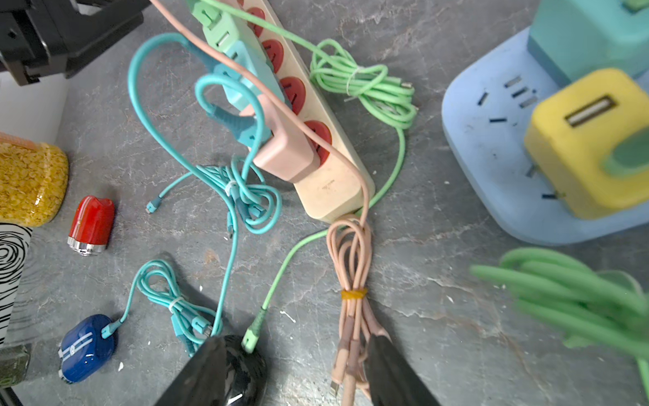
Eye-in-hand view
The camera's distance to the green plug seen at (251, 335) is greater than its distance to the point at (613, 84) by 11.3 cm.
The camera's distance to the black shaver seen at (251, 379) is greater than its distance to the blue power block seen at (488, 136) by 4.9 cm.
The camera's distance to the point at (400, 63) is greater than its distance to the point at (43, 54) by 7.6 cm.
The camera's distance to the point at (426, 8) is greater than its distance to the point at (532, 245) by 4.4 cm.
